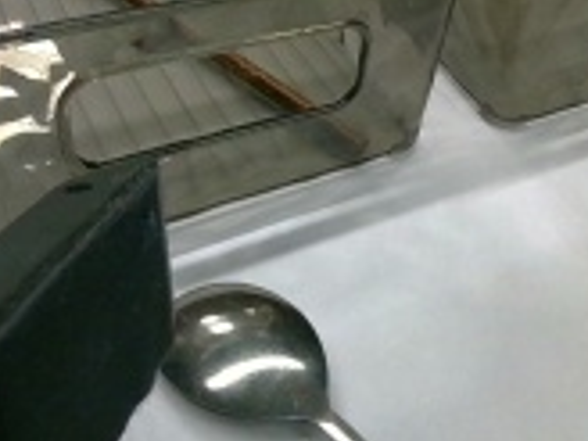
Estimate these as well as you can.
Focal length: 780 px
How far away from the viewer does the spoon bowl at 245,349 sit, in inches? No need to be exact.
roughly 8 in
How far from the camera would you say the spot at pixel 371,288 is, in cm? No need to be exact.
roughly 23 cm
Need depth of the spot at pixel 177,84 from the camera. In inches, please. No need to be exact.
roughly 11 in
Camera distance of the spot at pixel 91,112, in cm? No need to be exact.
roughly 27 cm
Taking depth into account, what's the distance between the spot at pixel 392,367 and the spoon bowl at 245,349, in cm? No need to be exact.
roughly 4 cm
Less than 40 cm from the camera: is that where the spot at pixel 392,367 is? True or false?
true
